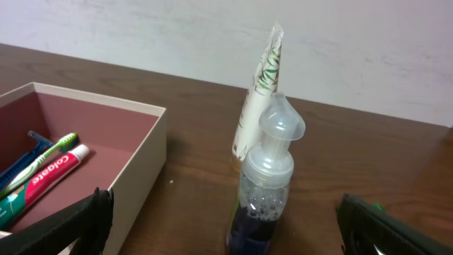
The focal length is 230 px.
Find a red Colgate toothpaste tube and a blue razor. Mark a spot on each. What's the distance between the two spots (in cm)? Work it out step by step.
Red Colgate toothpaste tube: at (29, 192), depth ≈ 25.0 cm
Blue razor: at (44, 144), depth ≈ 32.2 cm
Gap in the image plane ≈ 6.1 cm
Depth gap = 32.2 - 25.0 = 7.2 cm
Straight-line distance = √(gap in the image plane² + depth gap²) = √(6.1² + 7.2²) = 9.4 cm
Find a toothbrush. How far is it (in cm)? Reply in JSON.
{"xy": [68, 141], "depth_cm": 32.6}
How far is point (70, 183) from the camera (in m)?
0.284
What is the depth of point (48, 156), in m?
0.299
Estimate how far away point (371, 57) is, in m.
0.480
